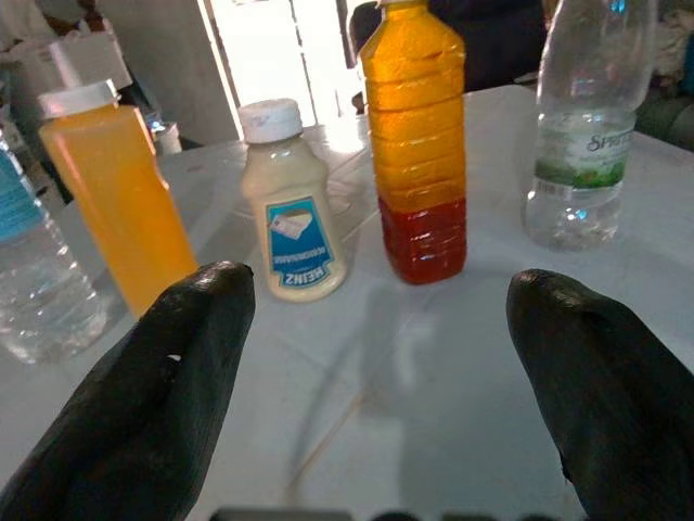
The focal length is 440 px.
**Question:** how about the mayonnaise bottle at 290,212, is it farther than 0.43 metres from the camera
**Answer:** No

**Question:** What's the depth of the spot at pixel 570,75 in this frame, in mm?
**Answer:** 278 millimetres, roughly.

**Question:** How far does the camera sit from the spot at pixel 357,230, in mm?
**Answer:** Roughly 406 millimetres from the viewpoint.

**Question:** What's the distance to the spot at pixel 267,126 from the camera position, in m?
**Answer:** It's 0.262 metres away.

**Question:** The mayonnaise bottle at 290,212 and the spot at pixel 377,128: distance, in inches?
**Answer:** Roughly 3.0 inches.

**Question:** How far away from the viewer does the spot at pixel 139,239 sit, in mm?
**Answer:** Close to 276 millimetres.

